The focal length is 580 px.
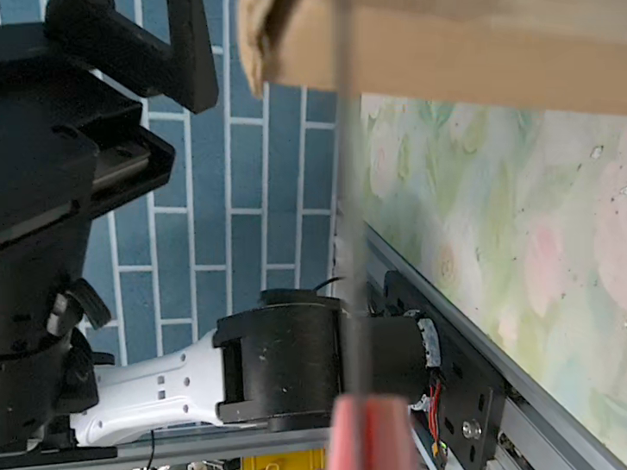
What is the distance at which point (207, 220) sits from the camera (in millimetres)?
684

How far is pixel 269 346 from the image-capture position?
345 mm

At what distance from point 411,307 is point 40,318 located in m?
0.30

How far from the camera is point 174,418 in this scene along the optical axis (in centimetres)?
39.0

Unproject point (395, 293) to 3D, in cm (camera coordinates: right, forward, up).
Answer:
(7.1, 48.7, -4.9)

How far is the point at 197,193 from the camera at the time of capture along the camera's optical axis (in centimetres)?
67.4

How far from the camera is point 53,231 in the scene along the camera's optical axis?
0.17 meters

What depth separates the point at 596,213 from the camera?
10.25 inches

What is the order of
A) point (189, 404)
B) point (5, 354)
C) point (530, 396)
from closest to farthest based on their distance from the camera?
point (5, 354)
point (530, 396)
point (189, 404)

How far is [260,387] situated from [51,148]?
0.670 ft

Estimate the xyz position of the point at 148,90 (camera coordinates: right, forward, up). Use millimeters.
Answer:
(-54, 214, 43)

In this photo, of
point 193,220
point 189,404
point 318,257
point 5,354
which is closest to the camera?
point 5,354

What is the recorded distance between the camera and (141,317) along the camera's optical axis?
0.70 meters

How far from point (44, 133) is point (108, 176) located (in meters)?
0.02

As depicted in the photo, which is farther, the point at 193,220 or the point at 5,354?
the point at 193,220

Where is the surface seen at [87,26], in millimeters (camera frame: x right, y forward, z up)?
(-73, 213, 62)

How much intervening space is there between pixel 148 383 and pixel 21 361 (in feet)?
0.67

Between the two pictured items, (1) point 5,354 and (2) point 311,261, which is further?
(2) point 311,261

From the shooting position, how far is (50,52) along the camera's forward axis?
0.692 ft

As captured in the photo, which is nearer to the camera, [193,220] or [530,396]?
[530,396]

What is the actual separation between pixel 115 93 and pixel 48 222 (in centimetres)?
5.9

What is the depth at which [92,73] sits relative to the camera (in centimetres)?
21.9

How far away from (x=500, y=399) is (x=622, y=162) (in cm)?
14.6
